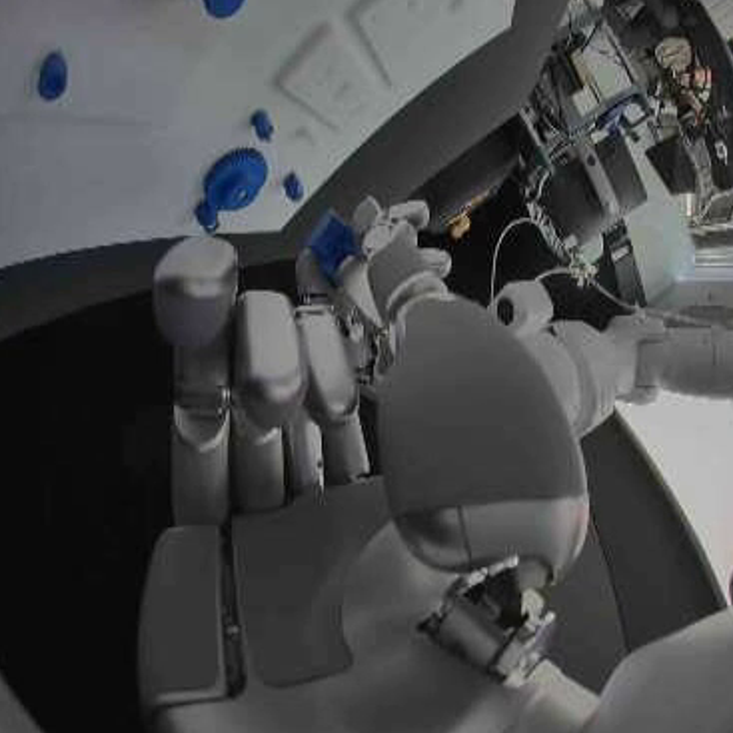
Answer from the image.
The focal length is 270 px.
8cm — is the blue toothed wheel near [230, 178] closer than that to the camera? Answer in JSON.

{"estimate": false}

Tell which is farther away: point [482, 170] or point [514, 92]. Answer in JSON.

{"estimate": "point [482, 170]"}

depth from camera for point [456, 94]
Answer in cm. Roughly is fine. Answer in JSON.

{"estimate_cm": 28}

